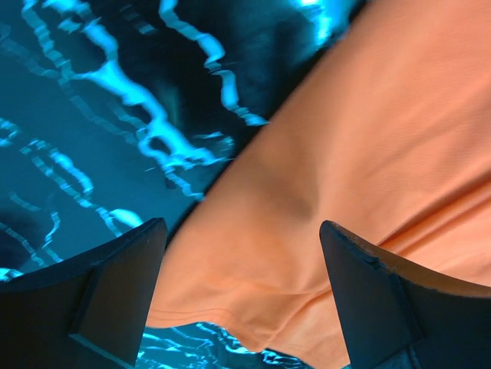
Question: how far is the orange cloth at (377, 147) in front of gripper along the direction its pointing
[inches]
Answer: 1.0 inches.

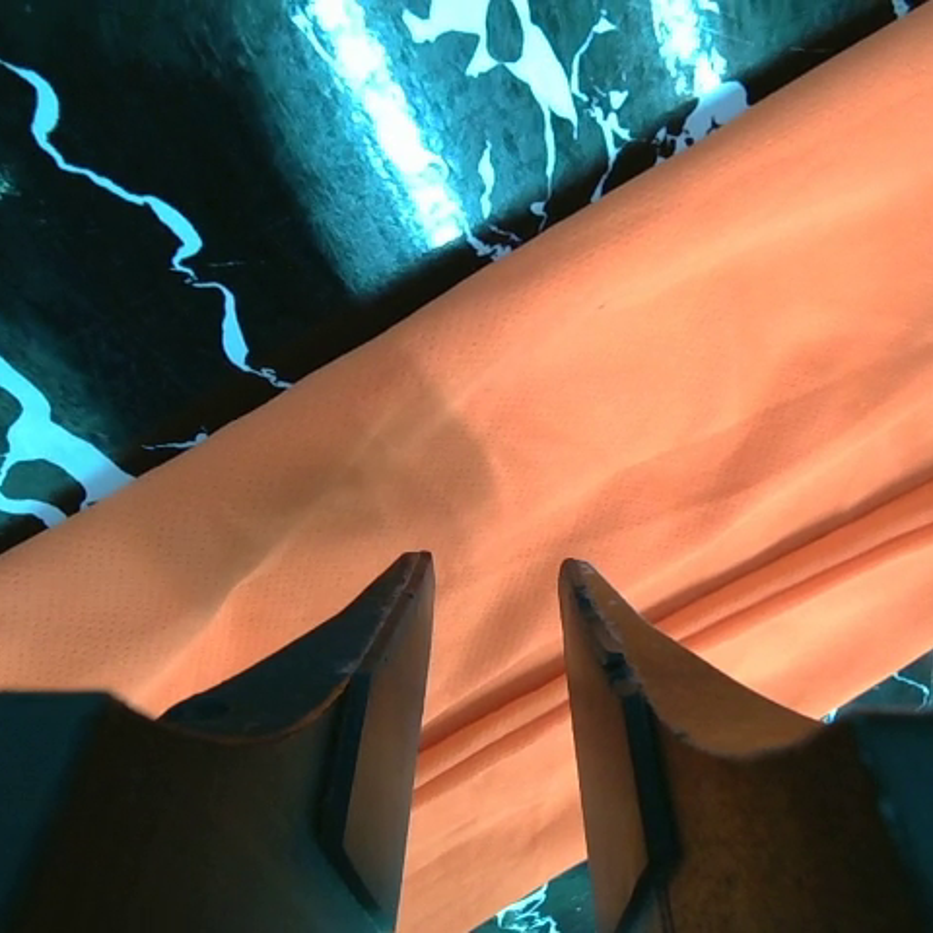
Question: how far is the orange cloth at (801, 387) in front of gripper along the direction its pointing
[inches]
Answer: 2.1 inches.

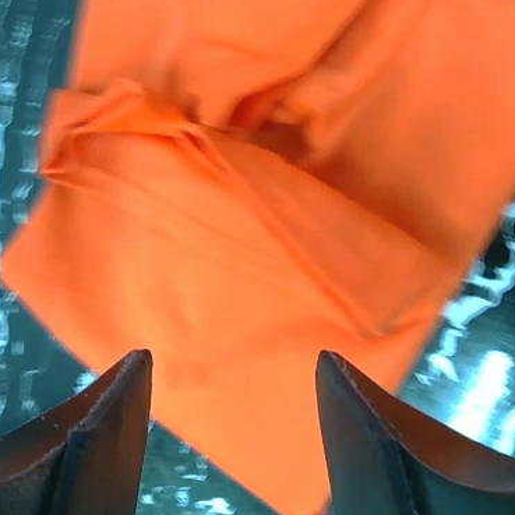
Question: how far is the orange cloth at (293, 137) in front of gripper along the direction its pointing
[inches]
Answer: 4.9 inches.

